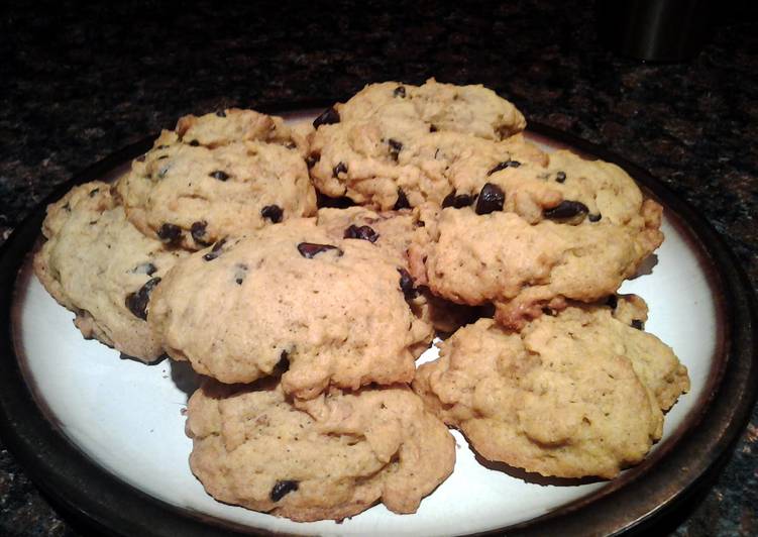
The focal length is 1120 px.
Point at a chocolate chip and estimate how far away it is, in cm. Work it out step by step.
Pixel: (566, 210)
Edges: (542, 213), (586, 207)
Apparent size = √((586 - 542)² + (213 - 207)²) = 44 px
Actual size ≈ 1.5 cm
Distance from the camera = focal length × actual size / apparent size = 1120 × 1.5 / 44 = 38.2 cm
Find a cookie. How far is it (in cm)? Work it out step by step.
Pixel: (293, 310)
Edges: (153, 300), (430, 328)
Apparent size = √((430 - 153)² + (328 - 300)²) = 278 px
Actual size ≈ 8.9 cm
Distance from the camera = focal length × actual size / apparent size = 1120 × 8.9 / 278 = 35.9 cm
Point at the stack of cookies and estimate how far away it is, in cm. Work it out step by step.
Pixel: (372, 297)
Edges: (39, 251), (675, 357)
Apparent size = √((675 - 39)² + (357 - 251)²) = 645 px
Actual size ≈ 21.3 cm
Distance from the camera = focal length × actual size / apparent size = 1120 × 21.3 / 645 = 37.0 cm
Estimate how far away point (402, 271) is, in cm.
37.8
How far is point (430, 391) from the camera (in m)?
0.375
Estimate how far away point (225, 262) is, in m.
0.366
